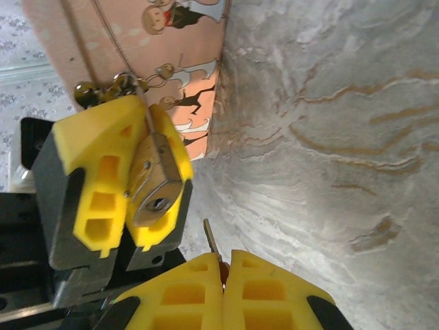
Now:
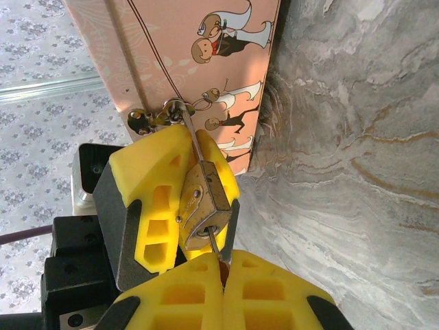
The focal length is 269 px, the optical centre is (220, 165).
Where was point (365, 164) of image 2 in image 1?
[301, 129]
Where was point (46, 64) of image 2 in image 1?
out of view
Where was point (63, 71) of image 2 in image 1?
[12, 57]
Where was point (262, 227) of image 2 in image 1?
[221, 209]
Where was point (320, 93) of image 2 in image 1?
[259, 61]
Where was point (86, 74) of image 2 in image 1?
[38, 61]
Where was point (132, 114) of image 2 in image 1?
moved
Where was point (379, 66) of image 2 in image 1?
[306, 23]
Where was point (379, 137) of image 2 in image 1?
[310, 98]
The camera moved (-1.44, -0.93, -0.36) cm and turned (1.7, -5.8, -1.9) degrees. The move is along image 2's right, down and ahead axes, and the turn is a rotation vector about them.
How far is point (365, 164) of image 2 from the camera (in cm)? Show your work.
In image 1: (301, 129)
Lens distortion: small
Corrected for the turn = (301, 129) rotated by (-1.7, 5.8, 1.9) degrees = (332, 139)
Disparity in x = 332 − 365 = -33 px
Pixels from centre = 332 − 220 = 112 px
Depth = (focal length × move right − pixels from centre × move ahead) ÷ disparity = (269 × (-1.44) − 112 × (-0.36)) ÷ (-33) = (-387.36 − (-40.32)) ÷ (-33) = -347.04 ÷ (-33) = 10.5 cm
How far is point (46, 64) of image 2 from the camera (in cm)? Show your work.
In image 1: out of view, so can't triangulate
Estimated depth ≈ 69.9 cm
